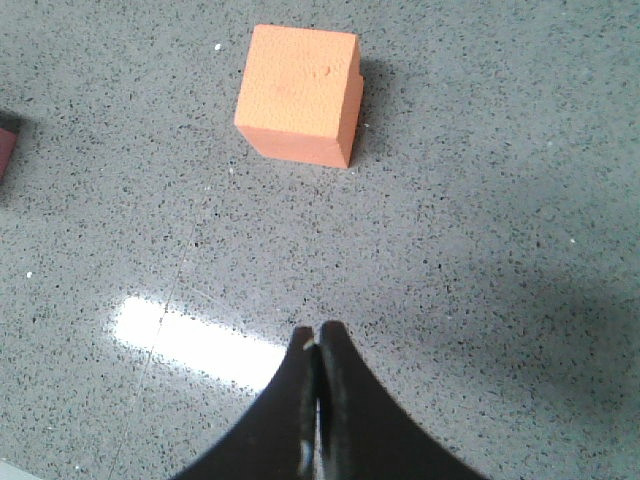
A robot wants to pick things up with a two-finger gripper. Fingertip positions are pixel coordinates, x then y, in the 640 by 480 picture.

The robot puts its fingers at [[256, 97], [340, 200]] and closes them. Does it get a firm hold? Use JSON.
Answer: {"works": false, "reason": "finger_hits_object"}

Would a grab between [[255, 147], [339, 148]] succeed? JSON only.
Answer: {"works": false, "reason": "too_narrow"}

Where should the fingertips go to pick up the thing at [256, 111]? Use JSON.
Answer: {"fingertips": [[262, 161], [357, 49]]}

